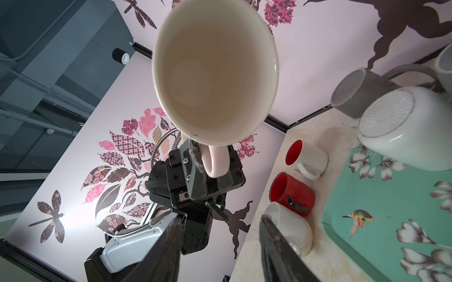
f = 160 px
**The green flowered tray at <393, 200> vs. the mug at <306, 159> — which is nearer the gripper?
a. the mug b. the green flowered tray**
b

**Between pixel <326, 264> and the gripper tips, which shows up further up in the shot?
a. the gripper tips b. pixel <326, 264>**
a

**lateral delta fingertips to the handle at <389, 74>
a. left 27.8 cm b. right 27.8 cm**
b

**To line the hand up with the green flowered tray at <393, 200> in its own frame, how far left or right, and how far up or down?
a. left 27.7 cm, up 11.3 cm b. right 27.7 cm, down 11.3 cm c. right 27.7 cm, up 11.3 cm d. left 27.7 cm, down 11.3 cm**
b

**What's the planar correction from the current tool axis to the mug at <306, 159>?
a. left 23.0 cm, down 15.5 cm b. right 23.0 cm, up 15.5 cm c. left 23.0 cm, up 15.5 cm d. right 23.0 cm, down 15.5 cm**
d

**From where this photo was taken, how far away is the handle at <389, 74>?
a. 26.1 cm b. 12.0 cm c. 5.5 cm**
a

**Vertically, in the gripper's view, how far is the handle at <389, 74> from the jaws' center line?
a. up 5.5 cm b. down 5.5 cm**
a

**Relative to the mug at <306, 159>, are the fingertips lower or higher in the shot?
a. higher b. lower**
b

